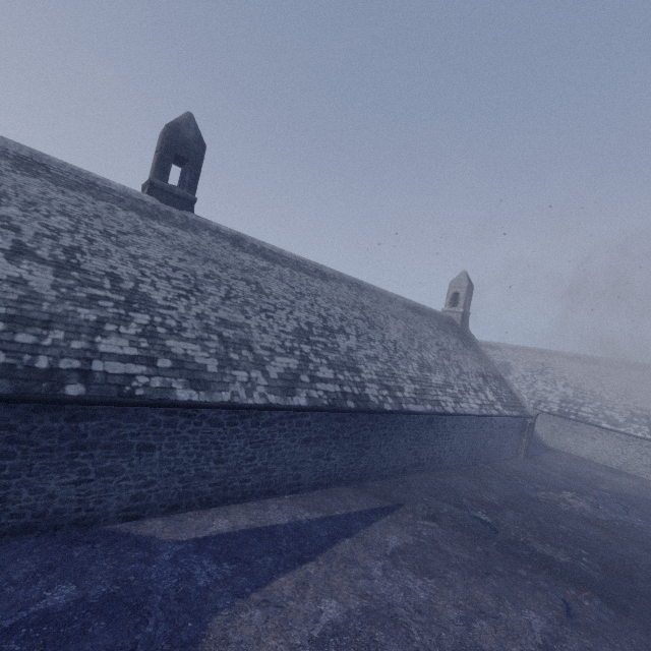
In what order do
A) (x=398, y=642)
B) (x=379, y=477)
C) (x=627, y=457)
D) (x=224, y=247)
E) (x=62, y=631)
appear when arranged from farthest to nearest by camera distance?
(x=627, y=457) > (x=224, y=247) > (x=379, y=477) > (x=398, y=642) > (x=62, y=631)

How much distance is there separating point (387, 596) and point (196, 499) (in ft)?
16.6

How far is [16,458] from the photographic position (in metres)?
6.20

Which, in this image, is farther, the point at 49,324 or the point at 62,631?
the point at 49,324

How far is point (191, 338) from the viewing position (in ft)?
30.7

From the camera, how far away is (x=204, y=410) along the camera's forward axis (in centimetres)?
839

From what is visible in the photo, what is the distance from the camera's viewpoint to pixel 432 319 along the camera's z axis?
2362 centimetres

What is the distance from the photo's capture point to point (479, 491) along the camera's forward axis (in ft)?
46.5

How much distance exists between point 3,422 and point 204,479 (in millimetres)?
4392

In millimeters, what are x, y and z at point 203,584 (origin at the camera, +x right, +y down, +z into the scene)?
(-2331, 4964, 6242)

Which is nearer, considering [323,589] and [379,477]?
[323,589]

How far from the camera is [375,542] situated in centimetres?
879

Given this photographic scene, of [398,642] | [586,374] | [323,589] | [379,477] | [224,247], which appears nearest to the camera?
[398,642]

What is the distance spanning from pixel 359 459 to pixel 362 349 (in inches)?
184

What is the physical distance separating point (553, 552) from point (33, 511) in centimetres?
1400

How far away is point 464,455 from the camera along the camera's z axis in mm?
17359

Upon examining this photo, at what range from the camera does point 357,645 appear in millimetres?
5656

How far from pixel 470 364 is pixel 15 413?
2226cm

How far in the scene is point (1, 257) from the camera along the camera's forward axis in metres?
7.56

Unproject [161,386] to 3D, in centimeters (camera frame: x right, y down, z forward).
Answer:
(-393, 145, 778)

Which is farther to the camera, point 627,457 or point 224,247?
point 627,457

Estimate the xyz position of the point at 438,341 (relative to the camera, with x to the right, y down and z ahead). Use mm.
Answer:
(7415, 1031, 21281)

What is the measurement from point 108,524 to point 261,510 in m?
3.68
